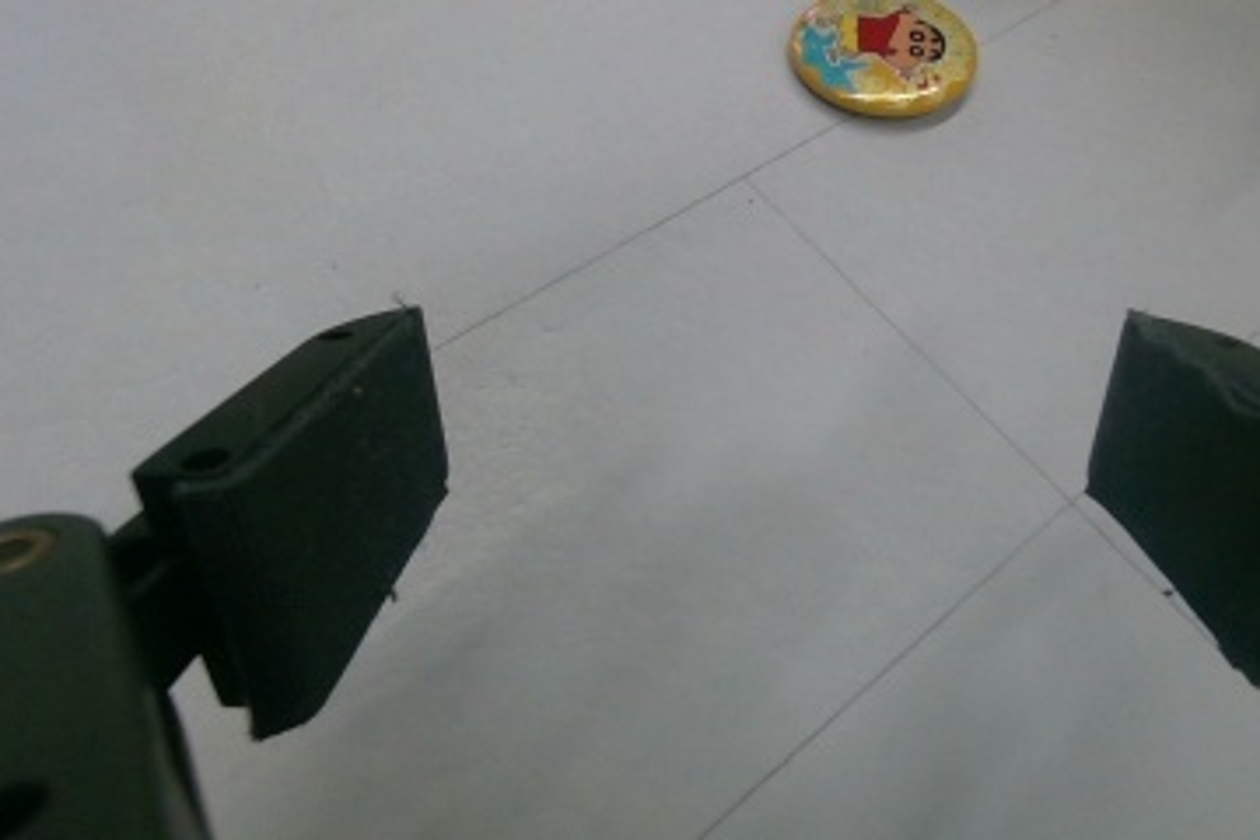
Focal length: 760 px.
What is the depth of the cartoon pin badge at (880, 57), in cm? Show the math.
Physical span ≈ 4.2 cm
Opposite edges: (792, 57), (974, 57)
Apparent span = 974 - 792 = 182 px
Depth = focal length × physical span / apparent span = 760 × 4.2 / 182 = 17.5 cm
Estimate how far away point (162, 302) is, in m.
0.142
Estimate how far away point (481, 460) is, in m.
0.132
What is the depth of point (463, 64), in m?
0.174
